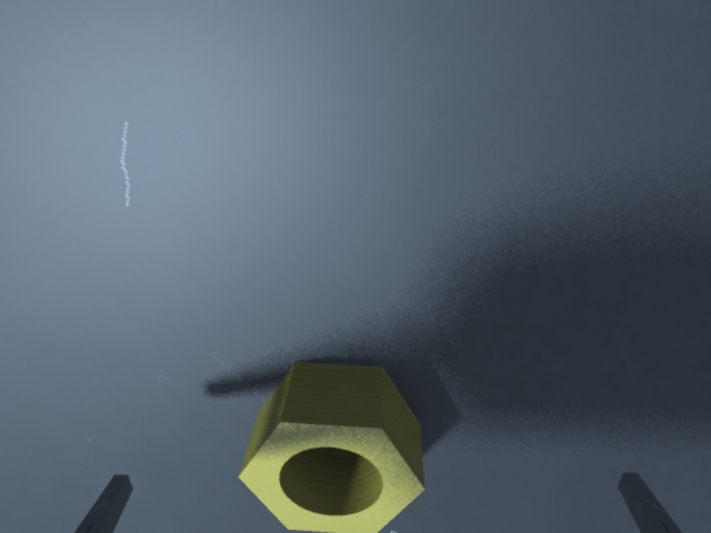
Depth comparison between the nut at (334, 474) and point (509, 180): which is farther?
nut at (334, 474)
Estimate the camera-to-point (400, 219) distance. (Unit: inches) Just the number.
4.1
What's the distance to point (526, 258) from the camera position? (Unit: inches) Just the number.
4.2
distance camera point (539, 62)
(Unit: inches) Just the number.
3.5
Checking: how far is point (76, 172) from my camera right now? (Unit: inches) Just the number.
4.1
